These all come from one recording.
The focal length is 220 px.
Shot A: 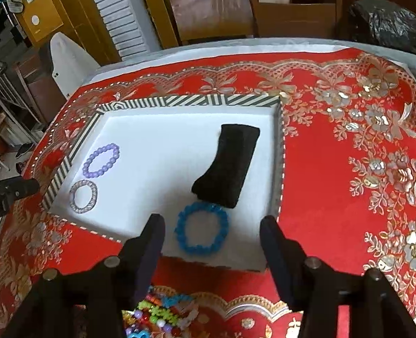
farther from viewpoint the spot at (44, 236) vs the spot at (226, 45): The spot at (226, 45).
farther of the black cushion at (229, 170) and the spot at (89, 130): The spot at (89, 130).
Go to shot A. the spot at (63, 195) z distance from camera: 30.7 cm.
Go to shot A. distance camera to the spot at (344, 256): 18.2 cm.
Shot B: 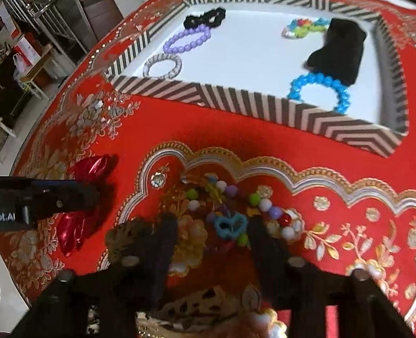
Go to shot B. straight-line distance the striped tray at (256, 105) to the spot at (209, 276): 13.9 cm.
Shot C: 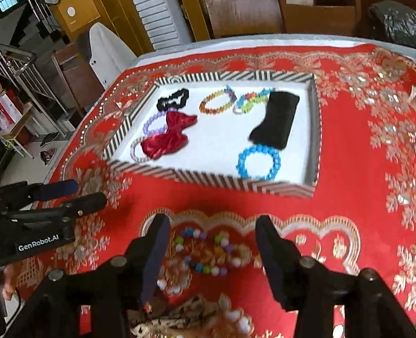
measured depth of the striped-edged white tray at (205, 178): 27.7 cm.
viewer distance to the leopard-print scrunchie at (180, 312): 18.7 cm.
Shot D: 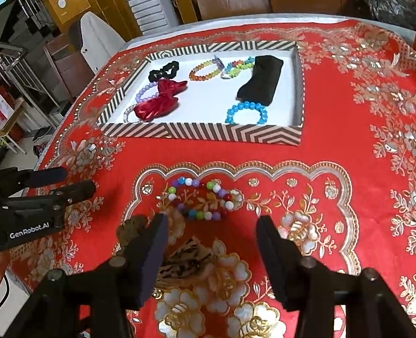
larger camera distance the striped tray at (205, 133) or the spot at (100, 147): The spot at (100, 147).
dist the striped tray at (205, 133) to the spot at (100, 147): 20.6 cm.
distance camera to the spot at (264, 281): 18.8 cm.
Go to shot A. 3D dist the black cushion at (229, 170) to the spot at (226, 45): 39.0 cm.
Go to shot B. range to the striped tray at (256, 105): 17.3 cm.
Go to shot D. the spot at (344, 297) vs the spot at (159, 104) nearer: The spot at (344, 297).
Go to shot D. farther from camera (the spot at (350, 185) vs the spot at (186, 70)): The spot at (186, 70).
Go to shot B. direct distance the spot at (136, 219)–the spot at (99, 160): 7.7 cm.
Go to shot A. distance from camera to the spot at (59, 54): 70.4 cm.
